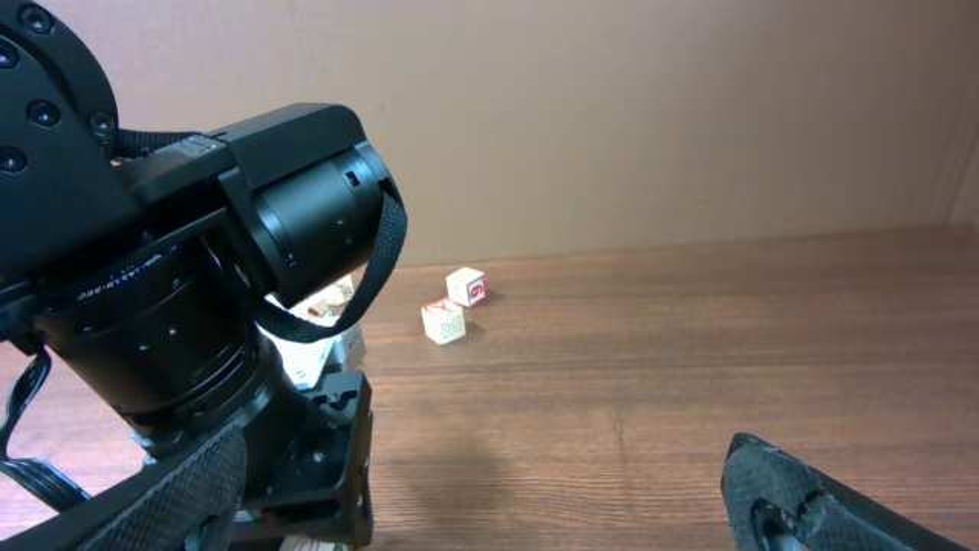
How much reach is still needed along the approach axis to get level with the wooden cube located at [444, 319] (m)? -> Approximately 0.333m.
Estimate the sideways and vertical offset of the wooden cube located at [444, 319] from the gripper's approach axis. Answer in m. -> It's 0.040m left and 0.160m down.
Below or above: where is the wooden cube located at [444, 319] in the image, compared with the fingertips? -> In the image, the wooden cube located at [444, 319] is above the fingertips.
